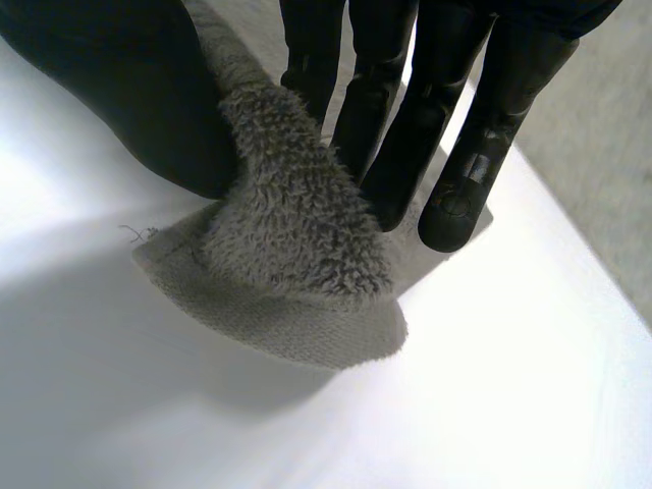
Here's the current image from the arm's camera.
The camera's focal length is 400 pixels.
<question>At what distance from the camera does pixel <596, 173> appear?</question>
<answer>55.1 centimetres</answer>
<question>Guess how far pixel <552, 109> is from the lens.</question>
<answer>56.2 centimetres</answer>
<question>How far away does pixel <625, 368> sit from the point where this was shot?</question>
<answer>43.9 centimetres</answer>
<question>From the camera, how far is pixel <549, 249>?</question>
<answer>49.0 centimetres</answer>
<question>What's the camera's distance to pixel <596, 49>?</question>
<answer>51.2 centimetres</answer>
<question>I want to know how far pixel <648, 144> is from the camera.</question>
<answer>50.9 centimetres</answer>
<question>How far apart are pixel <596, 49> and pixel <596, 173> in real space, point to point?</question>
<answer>16.1 centimetres</answer>
